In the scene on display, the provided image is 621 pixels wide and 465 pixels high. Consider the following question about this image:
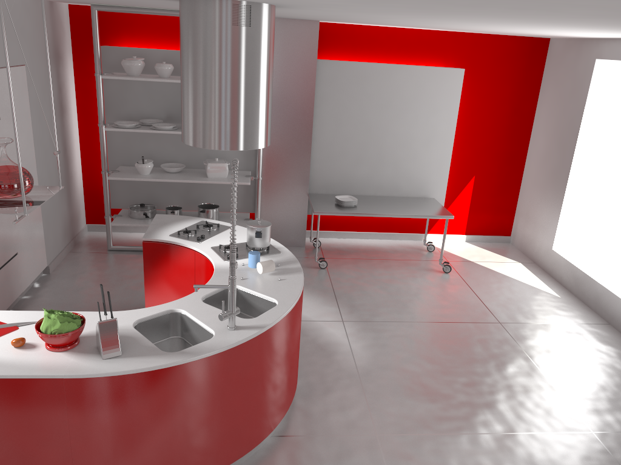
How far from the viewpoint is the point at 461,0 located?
2370 mm

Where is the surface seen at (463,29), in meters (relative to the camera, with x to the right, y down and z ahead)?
(1.61, -2.14, 5.67)

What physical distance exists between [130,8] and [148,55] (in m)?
0.57

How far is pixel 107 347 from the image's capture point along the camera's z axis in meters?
2.61

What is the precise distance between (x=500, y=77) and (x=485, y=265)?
2.28 m

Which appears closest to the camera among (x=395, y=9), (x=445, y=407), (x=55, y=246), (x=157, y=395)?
(x=157, y=395)

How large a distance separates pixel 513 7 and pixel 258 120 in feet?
5.83

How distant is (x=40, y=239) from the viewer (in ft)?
17.2

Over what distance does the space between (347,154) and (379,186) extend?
1.86ft

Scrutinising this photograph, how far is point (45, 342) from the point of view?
8.56 feet

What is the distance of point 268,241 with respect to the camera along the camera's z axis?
4018mm

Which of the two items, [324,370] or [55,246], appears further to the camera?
[55,246]

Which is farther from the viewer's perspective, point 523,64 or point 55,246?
point 523,64

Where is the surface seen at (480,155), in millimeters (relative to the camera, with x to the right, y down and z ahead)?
(2141, -977, 6792)

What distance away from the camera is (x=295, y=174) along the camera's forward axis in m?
6.28

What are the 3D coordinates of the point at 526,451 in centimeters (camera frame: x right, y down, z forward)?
(138, 141, 344)

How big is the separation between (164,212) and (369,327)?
9.30 feet

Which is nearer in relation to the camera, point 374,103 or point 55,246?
point 55,246

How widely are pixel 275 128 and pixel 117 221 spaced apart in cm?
202

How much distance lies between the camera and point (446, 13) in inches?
130

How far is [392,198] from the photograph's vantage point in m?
6.39

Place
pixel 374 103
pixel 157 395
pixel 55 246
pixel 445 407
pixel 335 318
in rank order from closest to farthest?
pixel 157 395, pixel 445 407, pixel 335 318, pixel 55 246, pixel 374 103

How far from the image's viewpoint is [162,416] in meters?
2.68
